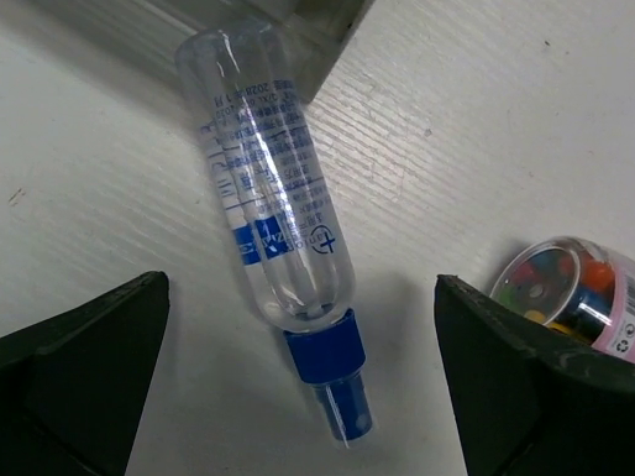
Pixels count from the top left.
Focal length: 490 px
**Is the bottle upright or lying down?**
The bottle is lying on its side.

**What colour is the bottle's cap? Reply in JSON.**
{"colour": "blue"}

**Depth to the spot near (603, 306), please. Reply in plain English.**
That's 13.4 cm.

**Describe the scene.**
A clear plastic bottle with printed text rests on a pale surface between two dark gripper fingers. At the right is part of a clear container with colourful contents, and the edge of a grey box or tray shows at the top.

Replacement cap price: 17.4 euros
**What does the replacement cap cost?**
The replacement cap costs 17.4 euros.

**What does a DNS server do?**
Translates domain names into IP addresses

